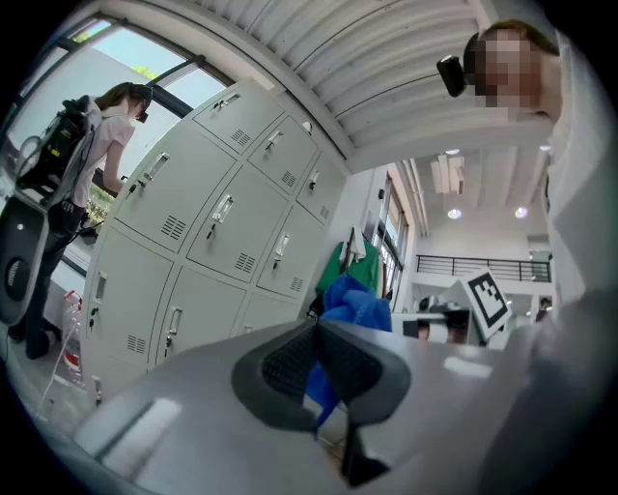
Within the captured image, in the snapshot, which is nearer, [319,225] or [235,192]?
[235,192]

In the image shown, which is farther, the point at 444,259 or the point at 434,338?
the point at 444,259

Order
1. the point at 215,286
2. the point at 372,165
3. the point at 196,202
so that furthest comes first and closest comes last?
the point at 372,165 → the point at 215,286 → the point at 196,202

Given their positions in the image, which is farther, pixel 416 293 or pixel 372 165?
pixel 416 293

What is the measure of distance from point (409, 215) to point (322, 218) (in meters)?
5.764

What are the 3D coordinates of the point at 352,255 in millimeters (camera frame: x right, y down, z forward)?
(422, 82, 1444)

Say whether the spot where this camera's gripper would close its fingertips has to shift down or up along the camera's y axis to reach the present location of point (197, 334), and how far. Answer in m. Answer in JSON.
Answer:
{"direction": "down", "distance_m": 0.271}

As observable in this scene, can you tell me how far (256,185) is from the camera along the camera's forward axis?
1.862 ft

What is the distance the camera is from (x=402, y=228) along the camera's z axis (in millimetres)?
5158

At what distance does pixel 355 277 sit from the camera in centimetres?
138.2

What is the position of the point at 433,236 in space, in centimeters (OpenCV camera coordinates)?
(515.0, -47.7, 510.9)

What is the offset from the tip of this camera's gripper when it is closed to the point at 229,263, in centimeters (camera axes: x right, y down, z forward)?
(-31.8, 0.7, 39.6)

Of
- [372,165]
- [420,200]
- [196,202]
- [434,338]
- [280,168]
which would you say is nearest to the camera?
[434,338]

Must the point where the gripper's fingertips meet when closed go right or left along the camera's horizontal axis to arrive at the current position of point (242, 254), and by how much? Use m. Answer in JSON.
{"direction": "left", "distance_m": 0.278}

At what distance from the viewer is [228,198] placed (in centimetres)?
49.5

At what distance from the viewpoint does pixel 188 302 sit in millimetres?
402

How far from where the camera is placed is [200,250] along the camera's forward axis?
17.13 inches

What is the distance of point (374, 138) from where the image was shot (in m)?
1.497

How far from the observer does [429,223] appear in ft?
17.016

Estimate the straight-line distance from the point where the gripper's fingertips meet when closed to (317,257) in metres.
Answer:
0.709

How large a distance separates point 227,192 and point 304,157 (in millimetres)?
479

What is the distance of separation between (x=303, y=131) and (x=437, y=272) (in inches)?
261.32

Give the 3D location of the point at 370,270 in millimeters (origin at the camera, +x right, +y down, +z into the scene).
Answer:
(581, 223, 1370)

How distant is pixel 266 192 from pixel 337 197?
1.655 feet

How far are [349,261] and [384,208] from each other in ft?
9.286

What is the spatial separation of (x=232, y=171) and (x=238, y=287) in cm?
45.9

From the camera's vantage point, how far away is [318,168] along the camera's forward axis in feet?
2.655
